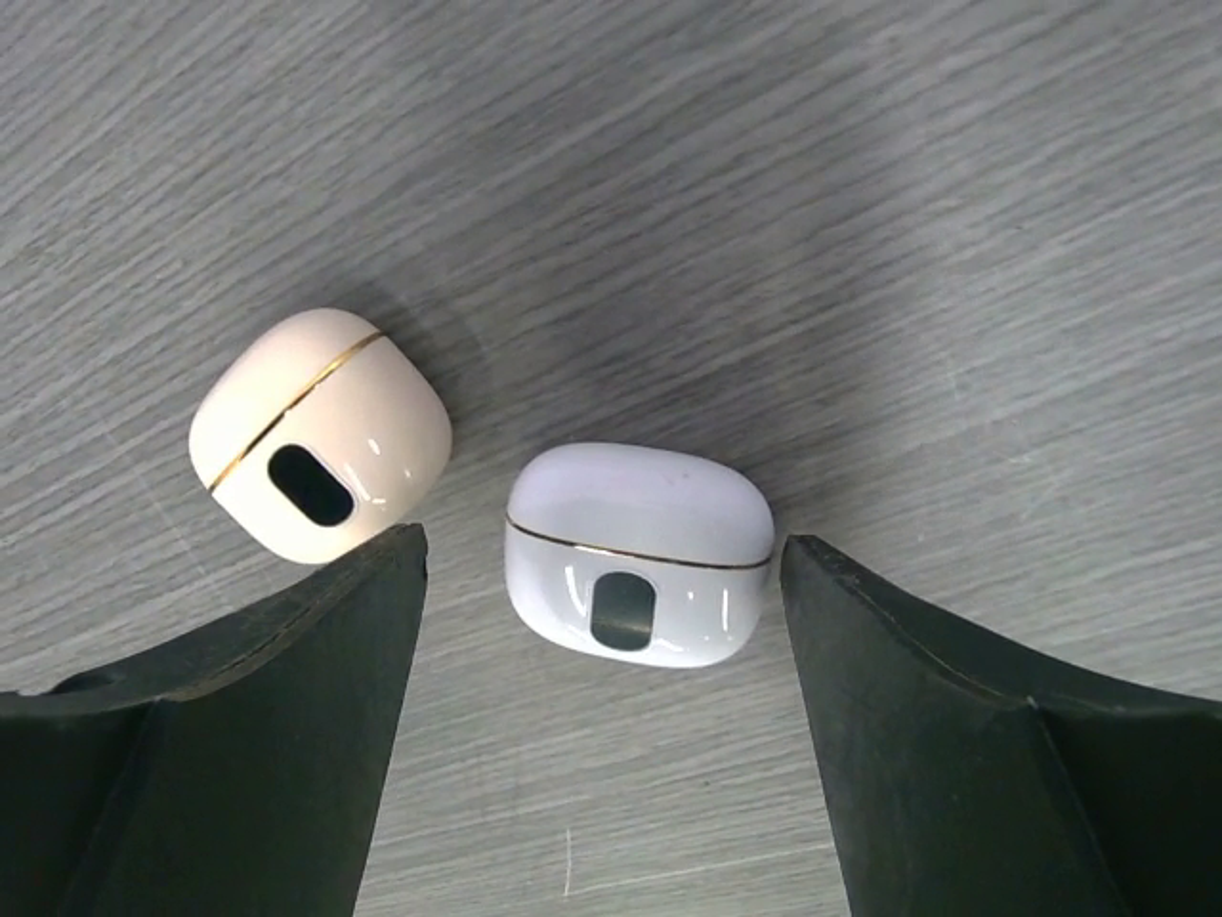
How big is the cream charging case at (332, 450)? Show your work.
Physical size ≈ 4.4 cm
Opposite edges: (240, 357), (400, 518)
Apparent size = sqrt((400 - 240)^2 + (518 - 357)^2) = 227 px
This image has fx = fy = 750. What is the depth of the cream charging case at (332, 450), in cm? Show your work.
Distance from the camera = focal length * physical size / apparent size = 750 * 4.4 / 227 = 14.5 cm
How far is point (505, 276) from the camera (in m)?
0.15
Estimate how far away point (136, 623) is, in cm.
20.5
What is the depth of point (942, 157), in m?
0.13
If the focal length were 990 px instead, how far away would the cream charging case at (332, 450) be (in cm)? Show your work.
Distance from the camera = focal length * physical size / apparent size = 990 * 4.4 / 227 = 19.2 cm
